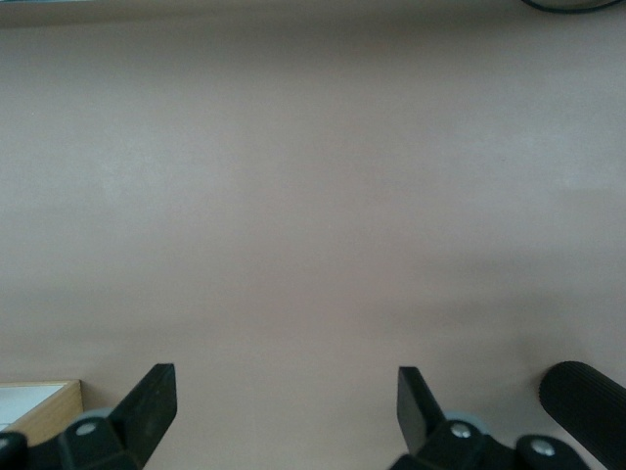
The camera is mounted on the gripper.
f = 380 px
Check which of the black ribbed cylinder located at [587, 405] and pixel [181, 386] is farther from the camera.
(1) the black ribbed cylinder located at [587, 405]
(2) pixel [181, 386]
2
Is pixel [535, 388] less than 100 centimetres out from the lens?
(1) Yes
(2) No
1
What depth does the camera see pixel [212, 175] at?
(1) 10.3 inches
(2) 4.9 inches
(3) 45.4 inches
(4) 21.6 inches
4
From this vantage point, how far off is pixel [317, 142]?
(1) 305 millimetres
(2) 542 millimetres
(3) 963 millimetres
2
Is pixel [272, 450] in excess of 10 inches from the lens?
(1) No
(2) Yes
2
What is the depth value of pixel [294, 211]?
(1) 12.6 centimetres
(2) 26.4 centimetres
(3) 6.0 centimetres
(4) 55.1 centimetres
4
